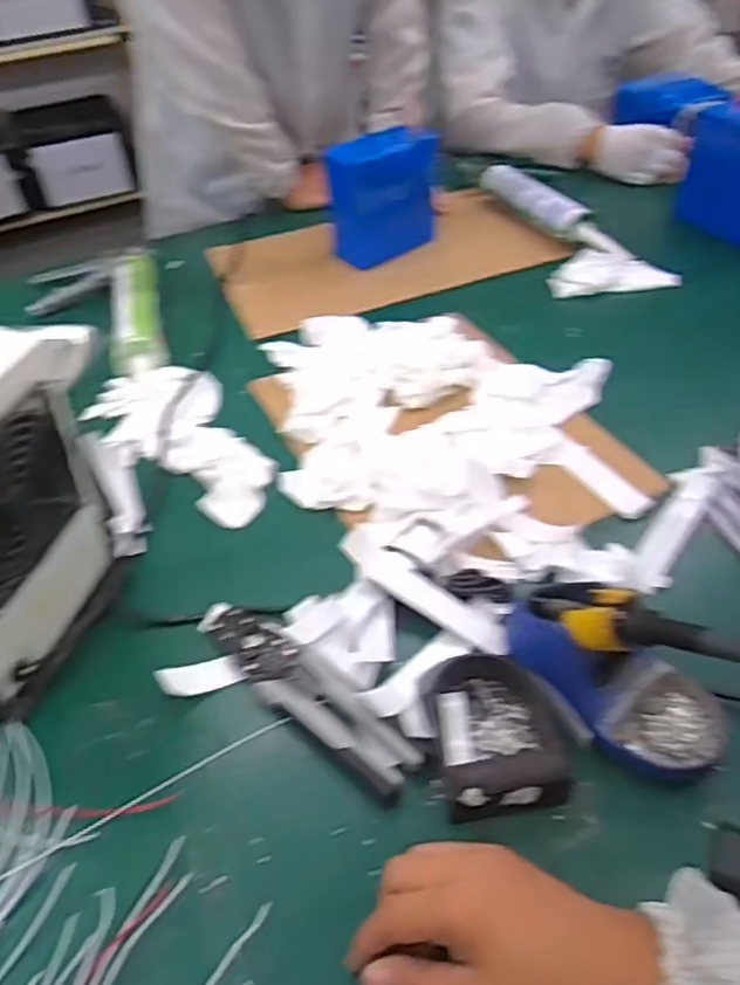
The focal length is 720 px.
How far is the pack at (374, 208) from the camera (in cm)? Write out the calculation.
Edges: (380, 131), (380, 264)
Actual size: about 17.7 cm
Size in pixels = 264 - 131 = 133 px
Depth = focal length * actual size / size in pixels = 720 * 17.7 / 133 = 95.8 cm
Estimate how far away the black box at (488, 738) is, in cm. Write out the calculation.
Edges: (481, 654), (514, 811)
Actual size: about 10.6 cm
Size in pixels = sqrt((514 - 481)^2 + (811 - 654)^2) = 160 px
Depth = focal length * actual size / size in pixels = 720 * 10.6 / 160 = 47.7 cm
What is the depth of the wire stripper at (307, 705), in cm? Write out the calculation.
Edges: (211, 607), (411, 771)
Actual size: about 18.7 cm
Size in pixels = sqrt((411 - 211)^2 + (771 - 607)^2) = 259 px
Depth = focal length * actual size / size in pixels = 720 * 18.7 / 259 = 52.0 cm
